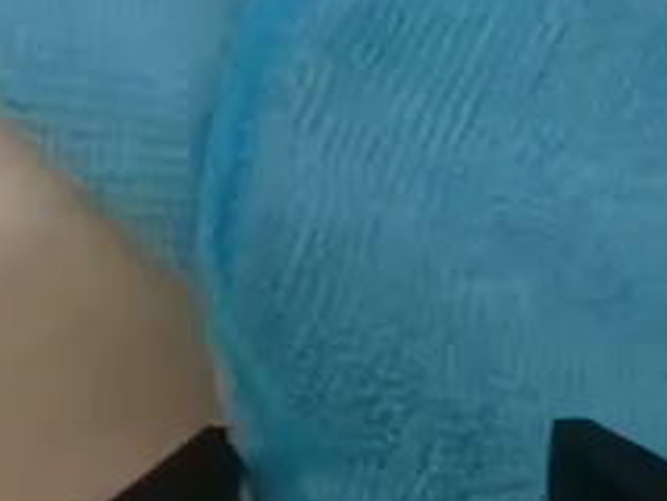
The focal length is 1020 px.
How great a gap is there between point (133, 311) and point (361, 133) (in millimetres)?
33

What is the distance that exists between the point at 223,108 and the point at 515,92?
3.6cm

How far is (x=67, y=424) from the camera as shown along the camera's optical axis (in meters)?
0.111

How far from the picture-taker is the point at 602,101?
12.8cm

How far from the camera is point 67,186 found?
11.2cm

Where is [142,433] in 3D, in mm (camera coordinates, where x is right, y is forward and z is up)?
(-22, 113, -21)

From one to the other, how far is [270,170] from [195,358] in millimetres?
23

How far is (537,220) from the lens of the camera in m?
0.124

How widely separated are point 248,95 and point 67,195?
23mm

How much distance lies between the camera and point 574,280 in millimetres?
125

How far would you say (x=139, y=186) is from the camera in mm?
110

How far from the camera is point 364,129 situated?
11.7 centimetres

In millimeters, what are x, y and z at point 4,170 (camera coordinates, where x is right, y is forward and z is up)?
(-36, 110, 9)

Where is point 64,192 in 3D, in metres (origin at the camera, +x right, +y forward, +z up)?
(-0.030, 0.112, 0.006)

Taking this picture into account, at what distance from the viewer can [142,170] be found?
0.109 metres

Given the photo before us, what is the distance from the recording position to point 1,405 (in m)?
0.109

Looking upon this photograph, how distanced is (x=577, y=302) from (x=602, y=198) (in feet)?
0.044
